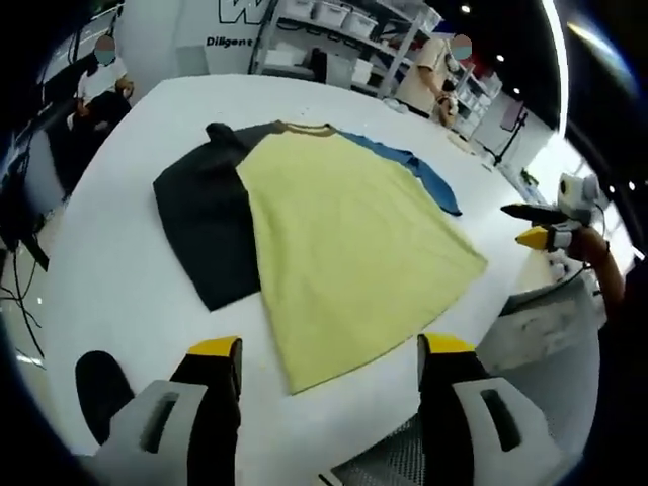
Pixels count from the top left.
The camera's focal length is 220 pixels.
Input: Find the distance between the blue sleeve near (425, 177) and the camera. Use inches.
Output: 17.7
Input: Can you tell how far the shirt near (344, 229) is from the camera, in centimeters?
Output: 25.4
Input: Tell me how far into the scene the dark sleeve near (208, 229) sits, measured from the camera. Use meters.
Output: 0.189
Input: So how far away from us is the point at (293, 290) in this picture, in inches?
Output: 7.3
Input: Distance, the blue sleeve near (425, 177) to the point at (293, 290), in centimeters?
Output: 41.7
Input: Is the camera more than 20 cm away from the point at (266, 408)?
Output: No.
